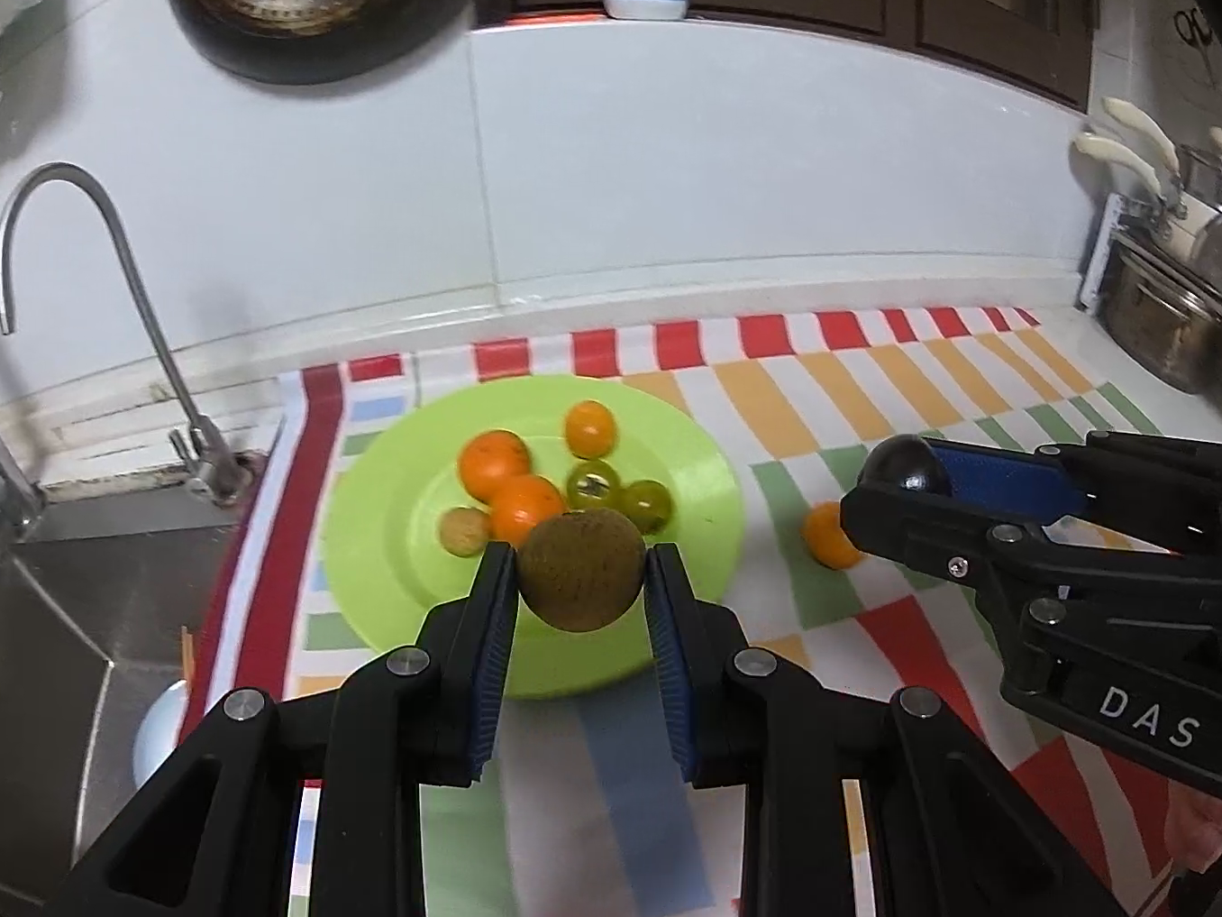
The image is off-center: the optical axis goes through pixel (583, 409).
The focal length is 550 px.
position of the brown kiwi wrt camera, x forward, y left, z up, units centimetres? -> 11.3, 0.0, -3.1
